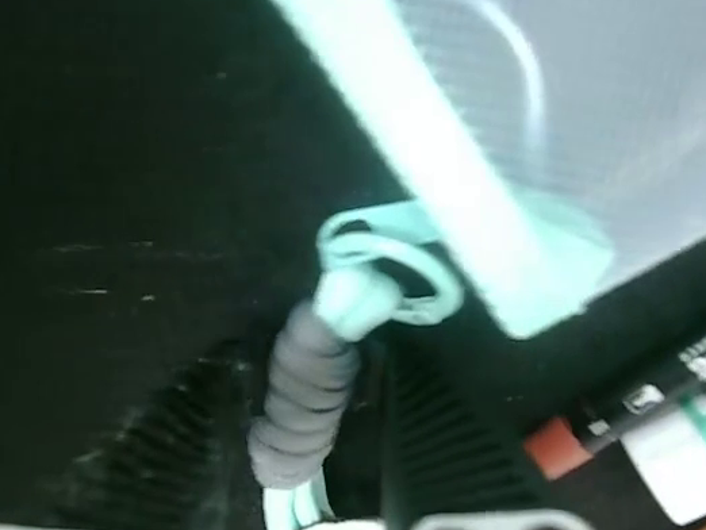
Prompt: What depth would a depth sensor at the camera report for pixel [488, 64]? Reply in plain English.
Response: Pixel [488, 64] sits 9.5 cm from the camera.

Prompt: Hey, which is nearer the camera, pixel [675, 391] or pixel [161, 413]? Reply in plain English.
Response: Looking at pixel [675, 391] and pixel [161, 413], the camera sits closer to pixel [161, 413].

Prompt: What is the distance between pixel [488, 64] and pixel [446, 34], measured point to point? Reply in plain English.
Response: The Euclidean distance from pixel [488, 64] to pixel [446, 34] measures 0.8 cm.

